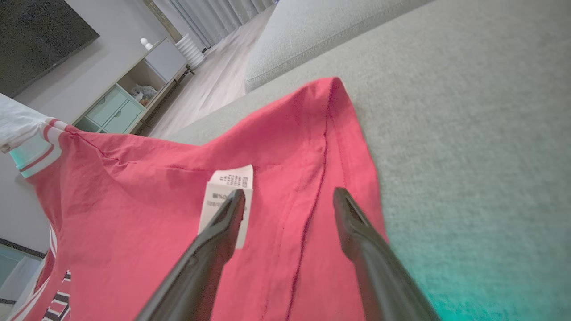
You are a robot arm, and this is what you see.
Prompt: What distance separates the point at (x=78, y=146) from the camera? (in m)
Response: 0.206 m

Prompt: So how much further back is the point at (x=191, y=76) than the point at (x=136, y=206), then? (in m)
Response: 2.666 m

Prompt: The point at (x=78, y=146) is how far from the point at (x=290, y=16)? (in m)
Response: 0.490 m

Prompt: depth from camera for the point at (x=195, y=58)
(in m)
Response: 2.899 m

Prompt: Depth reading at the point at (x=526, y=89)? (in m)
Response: 0.098 m

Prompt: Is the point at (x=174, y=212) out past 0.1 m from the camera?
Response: yes

